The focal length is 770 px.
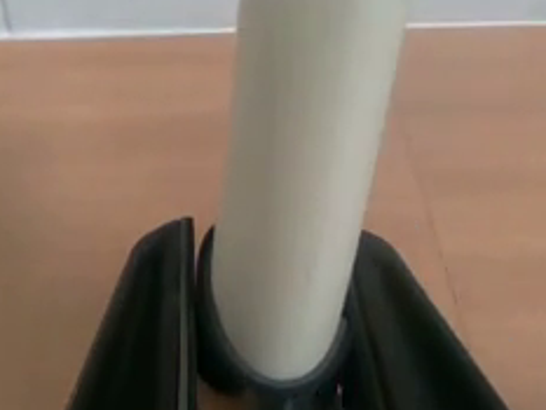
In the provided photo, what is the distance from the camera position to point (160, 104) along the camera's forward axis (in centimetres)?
62.3

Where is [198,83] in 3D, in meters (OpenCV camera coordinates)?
(-0.063, -0.100, 0.641)

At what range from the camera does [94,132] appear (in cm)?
59.4

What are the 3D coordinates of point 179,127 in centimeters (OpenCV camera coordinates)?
(-7.5, -6.1, 60.8)

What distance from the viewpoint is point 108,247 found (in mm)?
528

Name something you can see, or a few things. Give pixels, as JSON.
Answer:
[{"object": "cream utensil", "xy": [308, 113]}]

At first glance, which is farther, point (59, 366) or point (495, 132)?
point (495, 132)

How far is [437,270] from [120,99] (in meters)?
0.28

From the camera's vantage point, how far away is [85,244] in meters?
0.53

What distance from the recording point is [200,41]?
0.68 m

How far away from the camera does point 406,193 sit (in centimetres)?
59.3

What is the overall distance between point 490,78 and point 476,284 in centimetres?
21.6

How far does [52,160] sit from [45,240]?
0.245 feet

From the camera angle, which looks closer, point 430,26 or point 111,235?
point 111,235

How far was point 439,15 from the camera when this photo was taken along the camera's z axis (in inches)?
29.17

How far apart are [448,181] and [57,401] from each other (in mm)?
339

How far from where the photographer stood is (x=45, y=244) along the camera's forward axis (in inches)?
20.51
